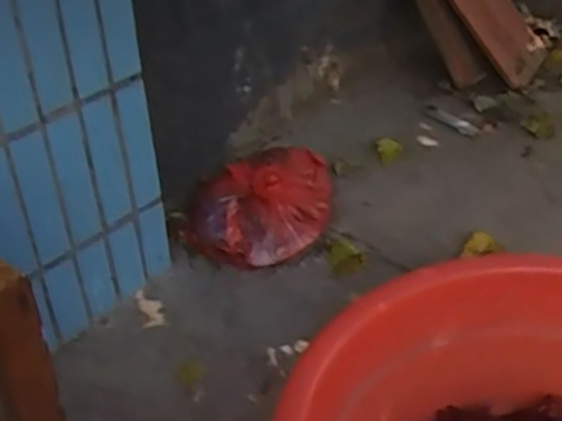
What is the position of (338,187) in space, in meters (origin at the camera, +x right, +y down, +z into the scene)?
(0.099, -0.041, 1.268)

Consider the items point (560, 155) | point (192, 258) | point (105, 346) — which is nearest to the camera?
point (105, 346)

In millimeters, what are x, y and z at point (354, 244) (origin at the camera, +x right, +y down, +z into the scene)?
(121, 55, 1199)

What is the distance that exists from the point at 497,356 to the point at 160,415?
0.43 meters

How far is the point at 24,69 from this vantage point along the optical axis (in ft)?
2.96

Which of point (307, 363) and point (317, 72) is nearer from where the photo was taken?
point (307, 363)

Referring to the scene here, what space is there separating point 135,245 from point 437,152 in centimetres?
57.5

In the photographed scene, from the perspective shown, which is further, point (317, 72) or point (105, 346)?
point (317, 72)

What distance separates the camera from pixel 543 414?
87.5 cm

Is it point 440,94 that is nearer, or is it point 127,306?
point 127,306

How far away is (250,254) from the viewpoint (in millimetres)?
1143

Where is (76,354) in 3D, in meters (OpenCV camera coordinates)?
(-0.292, 0.206, 1.030)

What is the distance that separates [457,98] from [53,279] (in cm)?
86.6

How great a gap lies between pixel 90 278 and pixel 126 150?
0.20 m

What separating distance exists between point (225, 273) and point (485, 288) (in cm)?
43.5

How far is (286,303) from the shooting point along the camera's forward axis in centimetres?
108.2

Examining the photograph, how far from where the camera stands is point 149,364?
101.9 cm

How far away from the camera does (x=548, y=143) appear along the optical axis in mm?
1347

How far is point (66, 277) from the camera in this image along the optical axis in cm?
101.7

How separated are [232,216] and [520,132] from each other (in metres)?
0.59

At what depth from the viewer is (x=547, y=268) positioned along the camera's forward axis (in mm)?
836

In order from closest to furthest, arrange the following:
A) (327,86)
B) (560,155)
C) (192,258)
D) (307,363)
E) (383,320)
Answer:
(307,363) < (383,320) < (192,258) < (560,155) < (327,86)

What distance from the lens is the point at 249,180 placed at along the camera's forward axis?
1.13 meters
